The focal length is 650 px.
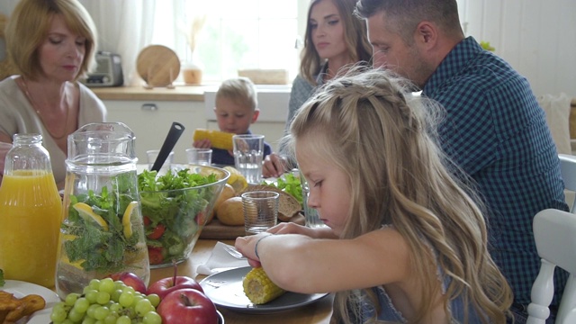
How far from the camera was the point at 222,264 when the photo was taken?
1.27 meters

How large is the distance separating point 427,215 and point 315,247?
0.19 metres

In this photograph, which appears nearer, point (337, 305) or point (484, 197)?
point (337, 305)

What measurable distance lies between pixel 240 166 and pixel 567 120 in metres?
1.96

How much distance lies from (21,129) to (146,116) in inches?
63.9

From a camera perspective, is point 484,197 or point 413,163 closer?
point 413,163

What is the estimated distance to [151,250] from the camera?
1.25 m

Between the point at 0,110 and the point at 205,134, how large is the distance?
757 mm

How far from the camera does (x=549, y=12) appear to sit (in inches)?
144

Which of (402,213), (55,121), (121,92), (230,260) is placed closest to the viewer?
(402,213)

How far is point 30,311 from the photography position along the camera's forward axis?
3.06 ft

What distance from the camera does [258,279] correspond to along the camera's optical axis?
1053 mm

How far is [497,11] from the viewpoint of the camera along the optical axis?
3740mm

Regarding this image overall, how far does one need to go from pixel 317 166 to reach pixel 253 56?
11.3 feet

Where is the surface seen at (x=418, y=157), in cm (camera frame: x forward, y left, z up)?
(104, -21, 1)

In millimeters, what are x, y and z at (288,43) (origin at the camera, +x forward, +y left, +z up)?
(4348, -3, 795)

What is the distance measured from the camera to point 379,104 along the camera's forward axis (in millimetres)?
1030

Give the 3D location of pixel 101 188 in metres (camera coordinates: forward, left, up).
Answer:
(1.03, 0.30, -0.04)

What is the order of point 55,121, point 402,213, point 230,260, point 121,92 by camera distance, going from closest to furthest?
point 402,213
point 230,260
point 55,121
point 121,92

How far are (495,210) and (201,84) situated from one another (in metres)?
3.19

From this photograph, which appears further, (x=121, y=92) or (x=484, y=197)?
(x=121, y=92)

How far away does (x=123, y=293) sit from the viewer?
829mm

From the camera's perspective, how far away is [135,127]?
399 centimetres
